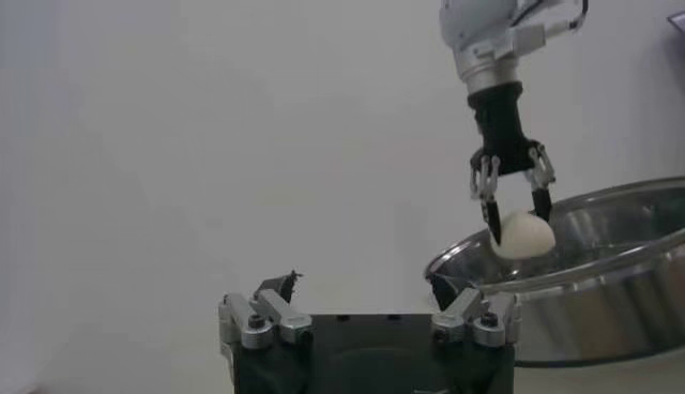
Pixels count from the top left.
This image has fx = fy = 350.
Need depth of the point at (410, 227) from the camera. Report lengths in centimeters. Tell me briefly.
It's about 74.6 cm away.
Give the depth of the point at (140, 364) relative to the camera. Report lengths in centimeters. Tell me briefly.
About 63.4 cm from the camera.
Any idea how far the point at (587, 334) is from the point at (590, 77), in centimeters? Tell me briefly.
About 84.1 cm.
Tell me if the point at (529, 267) is beyond 27 cm from the camera. Answer yes or no.
Yes.
What's the distance from my viewpoint to the point at (587, 334), in centimeters? Tell me briefly.
Around 25.9 cm.
What is the depth value of the point at (206, 198), in centimeters? Tell me briefly.
Approximately 66.7 cm.
